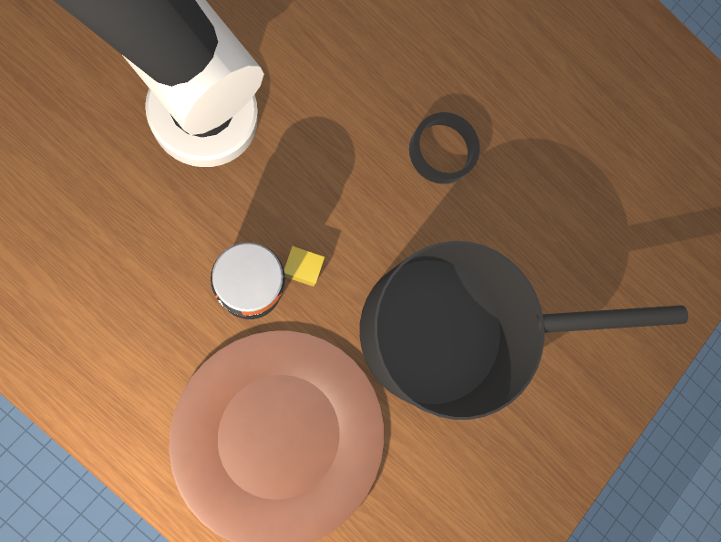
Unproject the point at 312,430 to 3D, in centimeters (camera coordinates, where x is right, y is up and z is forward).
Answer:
(-6.0, -19.7, 70.2)

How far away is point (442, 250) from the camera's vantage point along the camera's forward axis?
0.689m

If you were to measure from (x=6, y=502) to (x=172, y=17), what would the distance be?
1.165m

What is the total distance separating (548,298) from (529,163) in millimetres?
193

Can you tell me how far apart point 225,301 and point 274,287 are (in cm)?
5.2

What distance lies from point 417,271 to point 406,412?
0.603ft

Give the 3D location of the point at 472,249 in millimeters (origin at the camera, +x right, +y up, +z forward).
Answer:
(133, 25, 670)

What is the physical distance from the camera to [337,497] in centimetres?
69.0

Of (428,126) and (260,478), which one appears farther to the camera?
(428,126)

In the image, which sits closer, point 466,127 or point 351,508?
point 351,508

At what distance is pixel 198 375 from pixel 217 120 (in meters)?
0.297

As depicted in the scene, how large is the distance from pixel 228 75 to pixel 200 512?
1.592ft

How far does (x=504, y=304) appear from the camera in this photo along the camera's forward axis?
73.5cm

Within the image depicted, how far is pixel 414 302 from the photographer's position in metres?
0.745

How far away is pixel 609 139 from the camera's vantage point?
83.1 centimetres

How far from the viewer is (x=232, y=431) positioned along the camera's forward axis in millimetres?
686

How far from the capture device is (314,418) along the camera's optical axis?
0.704 meters

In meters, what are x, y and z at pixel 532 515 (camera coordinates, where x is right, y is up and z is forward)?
(0.225, -0.318, 0.740)

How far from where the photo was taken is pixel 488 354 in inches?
29.67

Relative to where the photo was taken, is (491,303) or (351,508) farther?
(491,303)

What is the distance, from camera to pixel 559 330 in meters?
0.658
